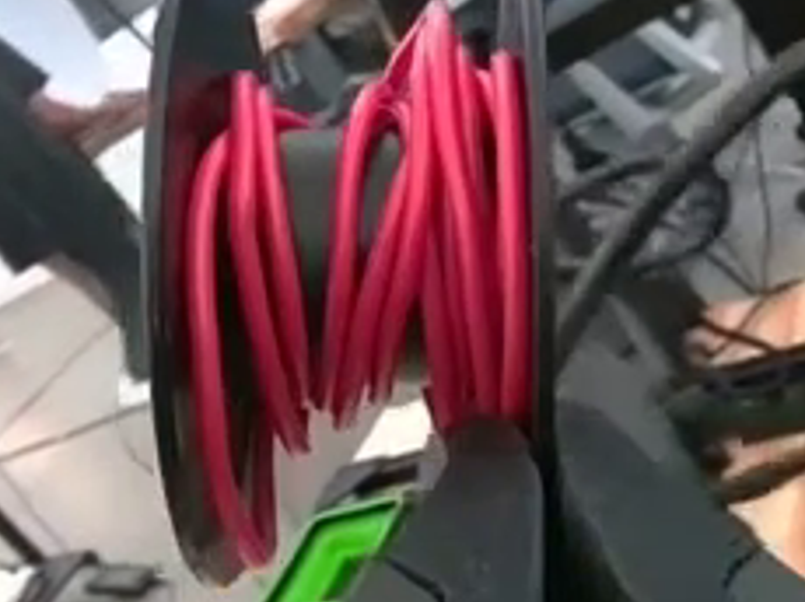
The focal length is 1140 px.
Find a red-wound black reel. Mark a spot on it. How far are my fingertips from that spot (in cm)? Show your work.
Where the fingertips would meet: at (548, 461), depth ≈ 11.0 cm
Red-wound black reel: at (274, 299), depth ≈ 11.6 cm
Ahead = object depth − fingertip depth = 11.6 − 11.0 = 0.6 cm
Right of the fingertips ≈ -2.7 cm
Down from the fingertips ≈ -1.5 cm
Straight-line distance = √(ahead² + right² + down²) = √(0.6² + (-2.7)² + (-1.5)²) = 3.1 cm
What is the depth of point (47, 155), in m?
2.183
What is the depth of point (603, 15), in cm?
110.7
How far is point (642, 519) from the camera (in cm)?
7.9
